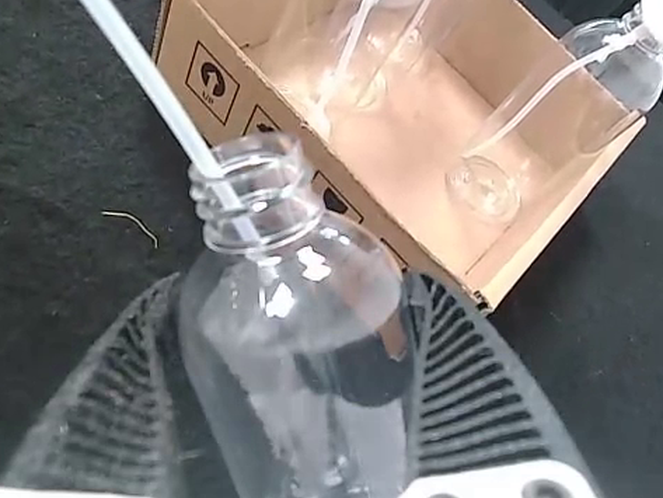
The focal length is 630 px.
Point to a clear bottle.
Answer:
[299,331]

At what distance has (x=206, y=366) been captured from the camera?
12.8 cm

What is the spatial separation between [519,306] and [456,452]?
18.9cm

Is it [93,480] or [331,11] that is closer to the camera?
[93,480]

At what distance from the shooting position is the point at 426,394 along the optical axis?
0.334 feet

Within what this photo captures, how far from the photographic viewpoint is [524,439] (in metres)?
0.09

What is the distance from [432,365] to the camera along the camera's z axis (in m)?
0.11

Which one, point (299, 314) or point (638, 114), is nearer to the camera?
point (299, 314)

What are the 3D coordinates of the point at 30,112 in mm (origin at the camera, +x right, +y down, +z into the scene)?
(-108, -49, 228)

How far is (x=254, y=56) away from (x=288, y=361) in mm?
186

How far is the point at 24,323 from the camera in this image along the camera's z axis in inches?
7.64

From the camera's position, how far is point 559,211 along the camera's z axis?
22.4cm

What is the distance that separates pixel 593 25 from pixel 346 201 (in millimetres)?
113

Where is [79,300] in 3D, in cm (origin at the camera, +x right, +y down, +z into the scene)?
(-8.0, 1.6, 20.3)

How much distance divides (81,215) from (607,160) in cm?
19.8

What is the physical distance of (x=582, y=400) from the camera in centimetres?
25.8

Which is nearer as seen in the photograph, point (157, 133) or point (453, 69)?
point (157, 133)

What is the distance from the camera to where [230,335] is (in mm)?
126
